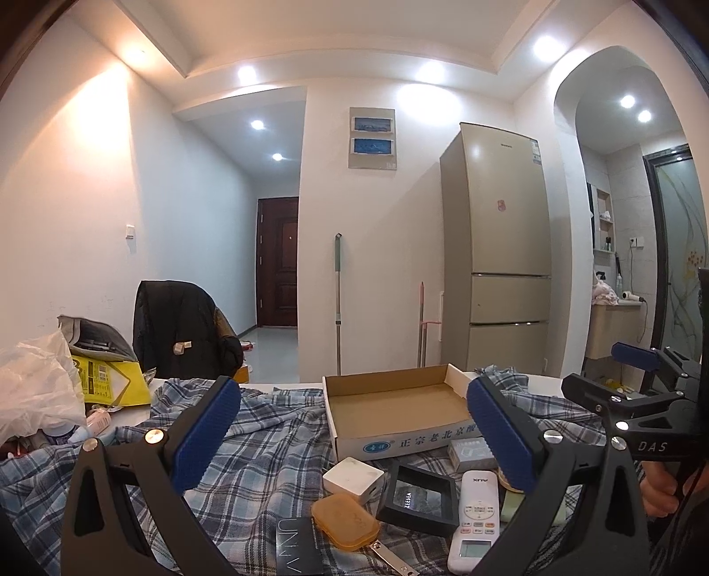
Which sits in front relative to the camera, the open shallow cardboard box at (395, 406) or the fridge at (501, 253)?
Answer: the open shallow cardboard box
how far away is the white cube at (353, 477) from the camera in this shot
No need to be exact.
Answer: approx. 0.2m
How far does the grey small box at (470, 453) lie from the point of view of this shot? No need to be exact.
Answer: approx. 0.3m
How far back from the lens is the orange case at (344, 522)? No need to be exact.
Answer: approx. 0.2m
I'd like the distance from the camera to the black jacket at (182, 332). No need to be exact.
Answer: approx. 1.2m
